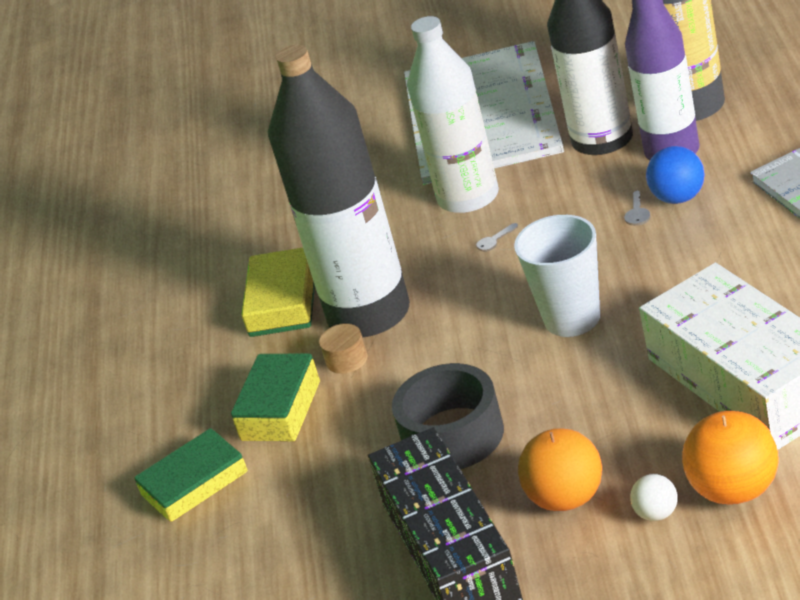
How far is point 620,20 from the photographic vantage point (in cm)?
236.3

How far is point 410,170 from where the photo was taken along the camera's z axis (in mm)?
2211

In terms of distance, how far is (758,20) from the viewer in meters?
2.294

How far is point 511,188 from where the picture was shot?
2.139 meters

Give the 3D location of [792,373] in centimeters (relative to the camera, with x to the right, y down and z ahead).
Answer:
(34.0, 6.4, 171.2)

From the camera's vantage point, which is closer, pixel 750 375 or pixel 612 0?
pixel 750 375

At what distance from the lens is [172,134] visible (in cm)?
238.7

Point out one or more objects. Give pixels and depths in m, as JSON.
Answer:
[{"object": "sponge", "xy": [190, 474], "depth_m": 1.848}, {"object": "box", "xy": [443, 521], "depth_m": 1.664}]

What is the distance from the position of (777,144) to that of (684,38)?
0.149 meters

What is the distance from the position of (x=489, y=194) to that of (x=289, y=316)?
0.269 metres

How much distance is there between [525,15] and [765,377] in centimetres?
83.6

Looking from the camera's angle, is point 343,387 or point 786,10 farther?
point 786,10

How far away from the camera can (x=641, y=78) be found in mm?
2050

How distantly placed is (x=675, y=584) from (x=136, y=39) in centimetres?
126.0

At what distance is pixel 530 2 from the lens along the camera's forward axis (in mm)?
2444

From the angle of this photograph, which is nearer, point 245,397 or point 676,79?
point 245,397

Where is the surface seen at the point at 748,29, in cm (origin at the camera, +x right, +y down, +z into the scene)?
(40.3, -31.3, 228.4)

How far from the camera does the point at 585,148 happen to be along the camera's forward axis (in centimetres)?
215.3
